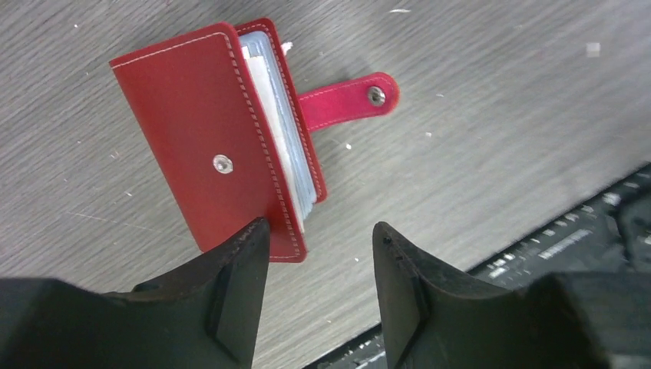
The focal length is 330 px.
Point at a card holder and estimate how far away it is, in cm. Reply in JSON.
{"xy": [213, 100], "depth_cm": 12.9}
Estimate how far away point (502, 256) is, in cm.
24.1
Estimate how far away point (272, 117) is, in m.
0.144
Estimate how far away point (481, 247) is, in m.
0.236
